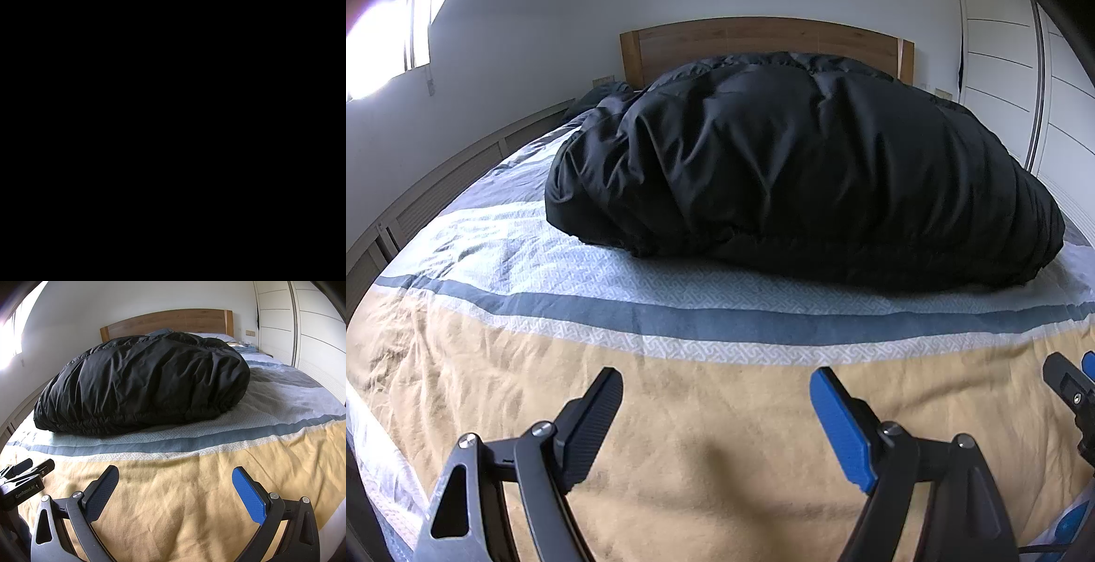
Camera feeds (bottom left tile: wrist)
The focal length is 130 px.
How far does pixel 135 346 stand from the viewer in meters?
0.212

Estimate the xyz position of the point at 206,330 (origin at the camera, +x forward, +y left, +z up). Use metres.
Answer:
(1.415, -0.423, 1.317)

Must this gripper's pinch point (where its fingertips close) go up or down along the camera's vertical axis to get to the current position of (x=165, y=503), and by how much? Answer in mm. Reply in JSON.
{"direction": "down", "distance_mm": 51}

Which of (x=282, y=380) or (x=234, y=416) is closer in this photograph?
(x=234, y=416)

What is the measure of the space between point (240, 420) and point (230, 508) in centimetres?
15.1

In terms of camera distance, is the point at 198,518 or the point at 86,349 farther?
the point at 86,349

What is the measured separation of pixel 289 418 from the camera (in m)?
0.203

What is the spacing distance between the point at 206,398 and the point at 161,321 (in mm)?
1807

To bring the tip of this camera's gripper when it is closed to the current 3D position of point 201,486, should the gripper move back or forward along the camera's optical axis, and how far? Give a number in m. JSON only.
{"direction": "forward", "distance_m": 0.021}

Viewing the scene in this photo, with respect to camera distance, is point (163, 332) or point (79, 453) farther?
point (163, 332)

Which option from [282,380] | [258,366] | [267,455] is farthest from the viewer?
[258,366]

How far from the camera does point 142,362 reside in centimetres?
18.4

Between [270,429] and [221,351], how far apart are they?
181 millimetres

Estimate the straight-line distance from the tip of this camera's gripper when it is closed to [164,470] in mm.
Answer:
49

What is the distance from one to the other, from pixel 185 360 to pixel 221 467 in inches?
6.44

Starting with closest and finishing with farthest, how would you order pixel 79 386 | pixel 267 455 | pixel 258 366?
pixel 267 455
pixel 79 386
pixel 258 366

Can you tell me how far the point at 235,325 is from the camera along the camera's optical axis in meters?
1.378

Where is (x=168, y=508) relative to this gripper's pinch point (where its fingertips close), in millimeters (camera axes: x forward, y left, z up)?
(2, 8, -54)

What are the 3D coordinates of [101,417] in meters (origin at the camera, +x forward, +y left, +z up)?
(0.200, 0.123, 0.017)

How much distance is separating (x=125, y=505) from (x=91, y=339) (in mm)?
2260

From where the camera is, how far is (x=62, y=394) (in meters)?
0.186

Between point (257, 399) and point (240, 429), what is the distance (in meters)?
0.117

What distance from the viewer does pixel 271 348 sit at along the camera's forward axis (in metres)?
1.255

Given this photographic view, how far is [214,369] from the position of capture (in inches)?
7.16

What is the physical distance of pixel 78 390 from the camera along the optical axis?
189 millimetres

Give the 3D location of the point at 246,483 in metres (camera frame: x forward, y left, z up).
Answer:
(0.083, -0.053, -0.041)

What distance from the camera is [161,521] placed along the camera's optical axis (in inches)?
4.71
